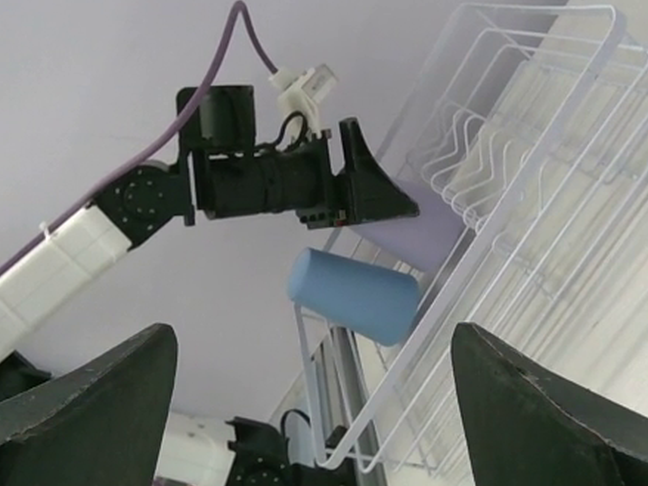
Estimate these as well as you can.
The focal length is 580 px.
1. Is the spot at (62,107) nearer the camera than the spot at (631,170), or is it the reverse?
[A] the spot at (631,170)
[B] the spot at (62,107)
A
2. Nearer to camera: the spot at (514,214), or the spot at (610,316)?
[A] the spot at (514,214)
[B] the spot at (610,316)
B
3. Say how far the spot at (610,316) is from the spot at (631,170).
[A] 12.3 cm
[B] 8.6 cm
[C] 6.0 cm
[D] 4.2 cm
A
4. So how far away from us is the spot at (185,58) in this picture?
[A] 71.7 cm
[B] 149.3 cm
A
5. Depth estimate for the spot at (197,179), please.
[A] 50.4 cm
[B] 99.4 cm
A
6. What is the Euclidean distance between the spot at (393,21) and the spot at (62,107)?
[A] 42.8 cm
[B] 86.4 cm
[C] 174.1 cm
A
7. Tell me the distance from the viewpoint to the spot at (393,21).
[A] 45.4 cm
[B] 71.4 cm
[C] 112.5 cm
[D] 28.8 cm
B
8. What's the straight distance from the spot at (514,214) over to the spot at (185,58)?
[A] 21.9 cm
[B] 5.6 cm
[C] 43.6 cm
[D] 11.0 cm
C
